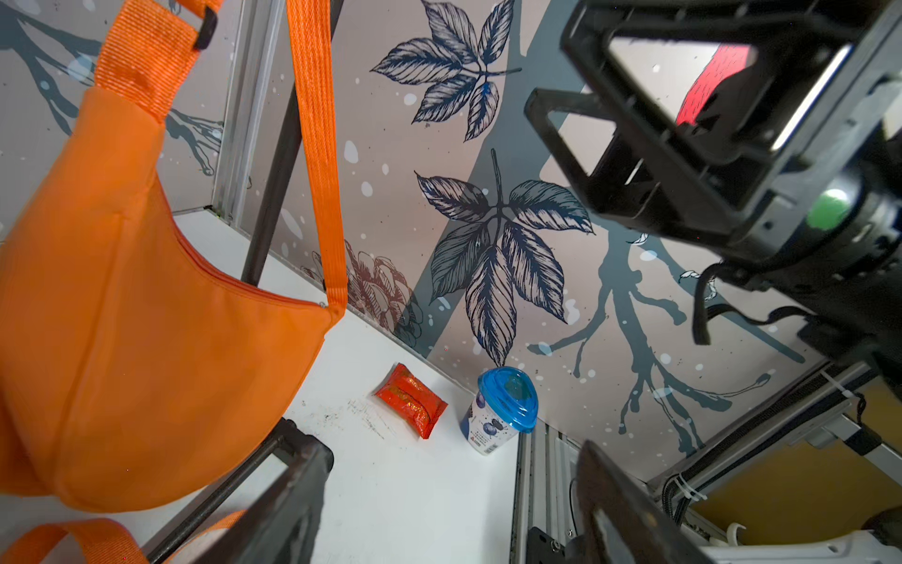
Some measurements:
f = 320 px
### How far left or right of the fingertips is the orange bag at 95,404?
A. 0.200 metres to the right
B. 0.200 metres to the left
B

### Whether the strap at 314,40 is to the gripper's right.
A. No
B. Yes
A

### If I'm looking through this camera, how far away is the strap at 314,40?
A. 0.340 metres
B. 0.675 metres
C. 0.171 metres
C

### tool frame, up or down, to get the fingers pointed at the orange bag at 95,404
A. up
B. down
B

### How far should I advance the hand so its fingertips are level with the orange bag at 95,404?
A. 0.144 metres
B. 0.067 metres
B

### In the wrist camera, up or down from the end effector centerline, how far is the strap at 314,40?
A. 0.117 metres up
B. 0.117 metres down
A

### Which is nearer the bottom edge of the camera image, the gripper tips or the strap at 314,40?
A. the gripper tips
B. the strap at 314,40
A

